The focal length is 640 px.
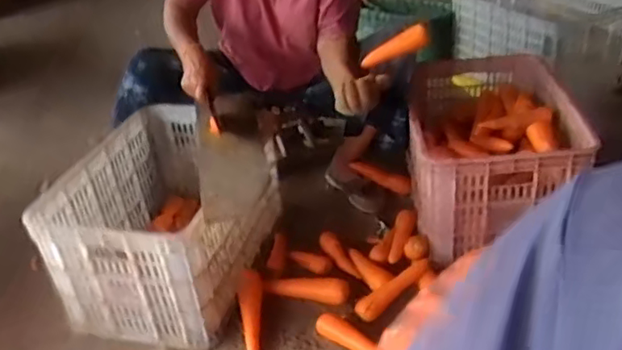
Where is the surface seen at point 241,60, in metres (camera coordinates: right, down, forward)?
(-0.170, -0.281, 1.591)

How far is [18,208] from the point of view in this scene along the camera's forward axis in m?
1.710

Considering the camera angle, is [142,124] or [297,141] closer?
[142,124]

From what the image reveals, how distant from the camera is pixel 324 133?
1871 millimetres

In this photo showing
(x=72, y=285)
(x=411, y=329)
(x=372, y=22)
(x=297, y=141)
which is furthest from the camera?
(x=372, y=22)

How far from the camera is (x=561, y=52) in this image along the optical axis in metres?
1.827

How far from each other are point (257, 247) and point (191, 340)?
0.276 m

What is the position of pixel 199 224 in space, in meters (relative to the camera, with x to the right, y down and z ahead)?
(-0.201, 0.090, 1.153)

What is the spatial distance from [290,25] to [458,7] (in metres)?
0.740

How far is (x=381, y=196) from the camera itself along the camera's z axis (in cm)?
158.0

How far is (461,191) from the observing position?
1.286 m

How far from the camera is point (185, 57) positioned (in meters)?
1.443

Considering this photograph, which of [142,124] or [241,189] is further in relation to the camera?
[142,124]

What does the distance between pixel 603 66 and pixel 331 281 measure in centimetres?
109.6

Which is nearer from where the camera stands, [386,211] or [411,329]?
[411,329]

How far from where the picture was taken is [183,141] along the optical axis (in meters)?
1.581

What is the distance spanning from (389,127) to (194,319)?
0.628 meters

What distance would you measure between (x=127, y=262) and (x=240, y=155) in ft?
0.974

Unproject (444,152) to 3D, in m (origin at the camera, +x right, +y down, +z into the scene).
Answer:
(0.288, -0.047, 1.374)

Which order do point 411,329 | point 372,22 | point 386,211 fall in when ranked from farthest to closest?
point 372,22 → point 386,211 → point 411,329

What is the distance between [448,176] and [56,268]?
784 millimetres

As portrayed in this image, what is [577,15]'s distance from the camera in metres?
2.073

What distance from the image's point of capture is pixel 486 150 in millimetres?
1439
